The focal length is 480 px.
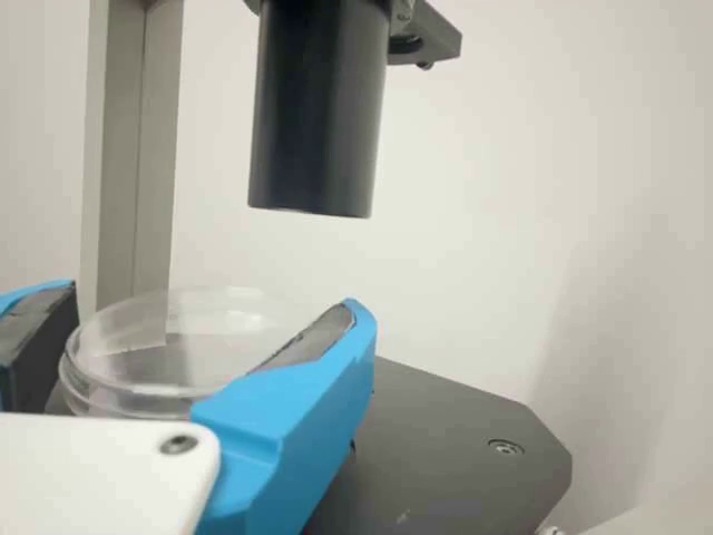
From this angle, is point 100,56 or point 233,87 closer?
point 100,56

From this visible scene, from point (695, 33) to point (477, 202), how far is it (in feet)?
0.477

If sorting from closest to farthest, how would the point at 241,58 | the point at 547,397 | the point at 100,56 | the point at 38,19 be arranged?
the point at 100,56, the point at 547,397, the point at 241,58, the point at 38,19

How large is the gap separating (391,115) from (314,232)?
13.6 cm

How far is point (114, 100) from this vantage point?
0.801ft

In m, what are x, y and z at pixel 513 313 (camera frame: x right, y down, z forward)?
(0.105, 0.032, 0.328)

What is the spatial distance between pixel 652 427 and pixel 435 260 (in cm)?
16.9

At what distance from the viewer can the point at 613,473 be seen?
29.2cm

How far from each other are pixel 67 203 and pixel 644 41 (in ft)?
3.036

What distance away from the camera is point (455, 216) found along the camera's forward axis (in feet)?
1.152

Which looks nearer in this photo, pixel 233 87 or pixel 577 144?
pixel 577 144

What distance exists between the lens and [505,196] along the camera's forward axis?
1.062 ft

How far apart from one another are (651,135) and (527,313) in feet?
0.411

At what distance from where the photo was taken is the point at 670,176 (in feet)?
0.860

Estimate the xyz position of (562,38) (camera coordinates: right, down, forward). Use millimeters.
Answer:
(122, -136, 292)

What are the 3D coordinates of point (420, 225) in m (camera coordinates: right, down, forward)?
(0.049, -0.031, 0.372)

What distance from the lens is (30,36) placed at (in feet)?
2.713

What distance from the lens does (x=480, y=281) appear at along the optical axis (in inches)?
13.47

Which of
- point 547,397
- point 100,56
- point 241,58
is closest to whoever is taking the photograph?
point 100,56

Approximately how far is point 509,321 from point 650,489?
0.121 m

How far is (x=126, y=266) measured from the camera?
26.5cm

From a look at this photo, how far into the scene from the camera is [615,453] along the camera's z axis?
29.1cm

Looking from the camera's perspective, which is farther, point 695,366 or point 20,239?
point 20,239
